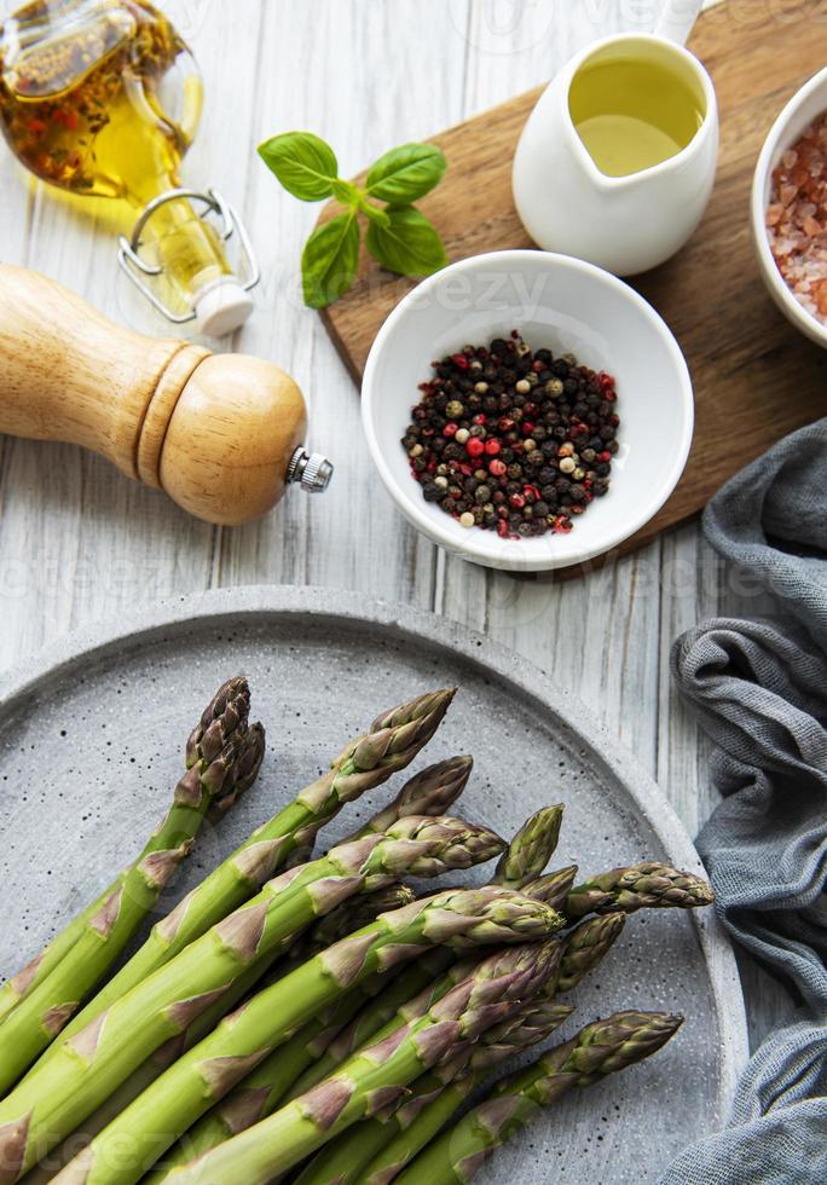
**Question:** What's the z-distance of the metal bottle clasp from the camera (centimetres)?
**Answer:** The depth of the metal bottle clasp is 53.9 cm.

**Question:** what depth is the white ceramic pitcher at
Answer in centimetres.
**Answer:** The white ceramic pitcher has a depth from the camera of 47.8 cm.

**Question:** What depth does the camera see the asparagus spear located at x=278, y=840 at (centimetres)?
**Answer:** The asparagus spear located at x=278, y=840 has a depth from the camera of 46.3 cm.

**Question:** Quick check: how far is the white ceramic bowl located at x=560, y=328 from the fresh basil sprig located at x=358, y=202 (centimetres)?
**Answer:** Taking depth into account, the white ceramic bowl located at x=560, y=328 and the fresh basil sprig located at x=358, y=202 are 7.1 cm apart.

**Question:** Camera distance of the fresh basil sprig (centimetres)?
**Answer:** Measured from the camera, the fresh basil sprig is 50.3 cm away.

**Question:** In this picture, how far from the camera is the white ceramic bowl located at x=560, y=328 (centimetres)?
**Answer:** The white ceramic bowl located at x=560, y=328 is at a depth of 51.5 cm.

**Question:** Tell me the distance from the camera to the point at x=469, y=330. Answer in centimetres.
**Answer:** By my estimate, the point at x=469, y=330 is 51.5 cm from the camera.

**Question:** I want to know how far the point at x=507, y=275 is from the camera. Answer in centimetres.
**Answer:** The distance between the camera and the point at x=507, y=275 comes out to 49.9 cm.

